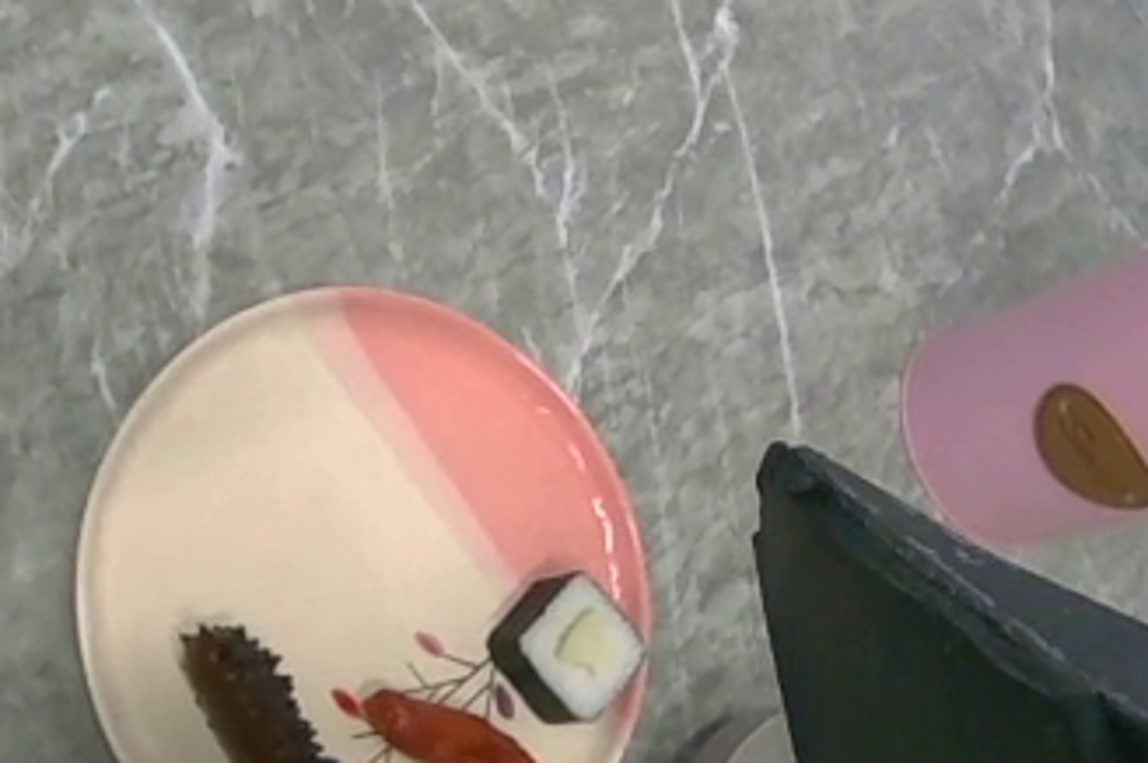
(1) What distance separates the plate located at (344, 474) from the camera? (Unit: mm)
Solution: 475 mm
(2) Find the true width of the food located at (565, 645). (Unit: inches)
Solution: 1.8 in
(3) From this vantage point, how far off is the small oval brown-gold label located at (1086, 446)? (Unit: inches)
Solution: 20.7 in
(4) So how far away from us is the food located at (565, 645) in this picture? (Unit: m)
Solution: 0.464 m
